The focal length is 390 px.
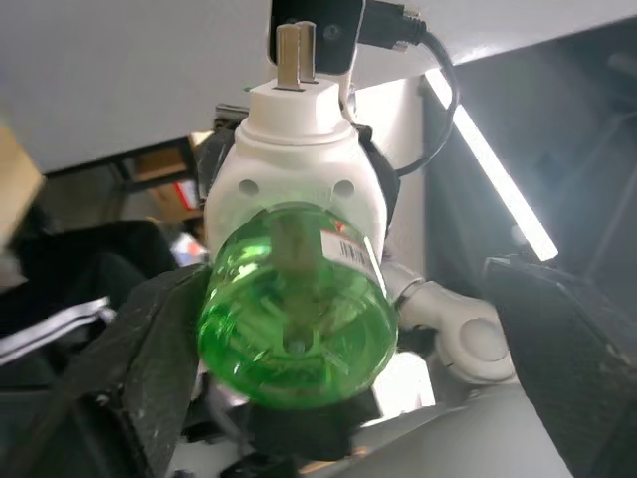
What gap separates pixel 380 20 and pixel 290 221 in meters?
0.129

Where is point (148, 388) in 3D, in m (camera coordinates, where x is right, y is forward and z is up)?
(-0.028, 0.064, -0.025)

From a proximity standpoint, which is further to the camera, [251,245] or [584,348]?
[251,245]

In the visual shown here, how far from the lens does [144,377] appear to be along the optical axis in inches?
2.47

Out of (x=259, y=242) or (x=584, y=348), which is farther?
(x=259, y=242)

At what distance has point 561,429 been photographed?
0.243 feet

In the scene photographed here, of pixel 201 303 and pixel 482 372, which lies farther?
pixel 482 372

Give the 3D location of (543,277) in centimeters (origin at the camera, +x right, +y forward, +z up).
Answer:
(4.7, 8.1, -0.8)

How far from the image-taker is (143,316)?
0.227 feet

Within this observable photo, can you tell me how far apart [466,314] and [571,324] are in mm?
237

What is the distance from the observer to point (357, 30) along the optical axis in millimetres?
173

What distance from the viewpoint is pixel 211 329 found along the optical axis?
0.268ft

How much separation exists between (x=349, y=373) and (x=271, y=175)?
5.2 cm

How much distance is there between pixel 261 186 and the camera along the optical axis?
4.01 inches

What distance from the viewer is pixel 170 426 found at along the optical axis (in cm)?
7.1

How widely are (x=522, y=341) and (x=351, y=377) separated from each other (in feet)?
0.129

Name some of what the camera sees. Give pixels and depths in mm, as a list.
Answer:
- bottle (294, 329): 88 mm

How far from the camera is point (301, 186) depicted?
0.103 meters
